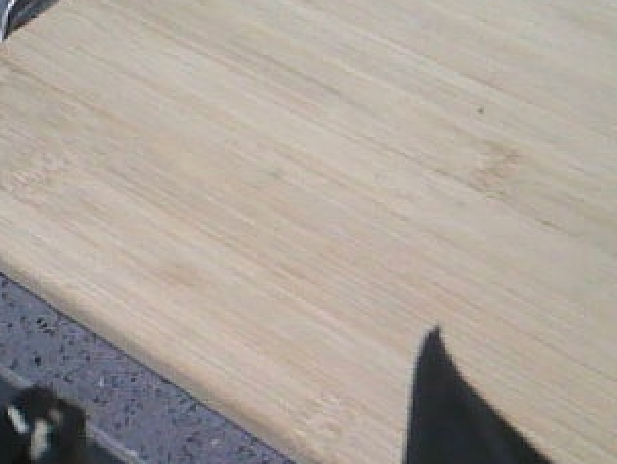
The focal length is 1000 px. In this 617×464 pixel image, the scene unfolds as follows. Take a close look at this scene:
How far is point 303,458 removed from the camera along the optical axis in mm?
304

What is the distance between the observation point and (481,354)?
0.32 metres

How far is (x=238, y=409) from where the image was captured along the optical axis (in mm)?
308

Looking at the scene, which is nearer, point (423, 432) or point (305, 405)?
point (423, 432)

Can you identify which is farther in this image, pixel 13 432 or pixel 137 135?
pixel 137 135

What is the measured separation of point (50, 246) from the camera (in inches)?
13.04

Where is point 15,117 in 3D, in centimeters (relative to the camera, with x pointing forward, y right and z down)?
(35.8, -10.7, -4.2)

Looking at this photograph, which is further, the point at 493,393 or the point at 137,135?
the point at 137,135

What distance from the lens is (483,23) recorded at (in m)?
0.39

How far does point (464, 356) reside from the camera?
0.32 metres

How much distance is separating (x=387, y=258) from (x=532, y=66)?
101 millimetres

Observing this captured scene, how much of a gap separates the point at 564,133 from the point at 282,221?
0.11m

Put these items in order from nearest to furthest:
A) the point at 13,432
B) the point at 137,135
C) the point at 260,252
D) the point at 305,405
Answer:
the point at 13,432, the point at 305,405, the point at 260,252, the point at 137,135

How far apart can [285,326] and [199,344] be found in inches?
1.09

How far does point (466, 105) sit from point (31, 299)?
0.17 metres

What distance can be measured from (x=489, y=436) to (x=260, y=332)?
22.3 centimetres

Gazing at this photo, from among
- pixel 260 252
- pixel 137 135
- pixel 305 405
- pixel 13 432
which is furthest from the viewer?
pixel 137 135

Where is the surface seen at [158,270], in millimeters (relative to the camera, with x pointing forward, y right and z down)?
(328, -49, 13)

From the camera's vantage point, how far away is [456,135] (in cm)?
36.2

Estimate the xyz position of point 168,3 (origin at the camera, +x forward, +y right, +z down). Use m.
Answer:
(0.393, -0.055, -0.091)

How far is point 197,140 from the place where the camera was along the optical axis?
1.172 ft

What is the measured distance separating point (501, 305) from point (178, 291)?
0.10 meters

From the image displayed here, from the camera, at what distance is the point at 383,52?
1.257 feet
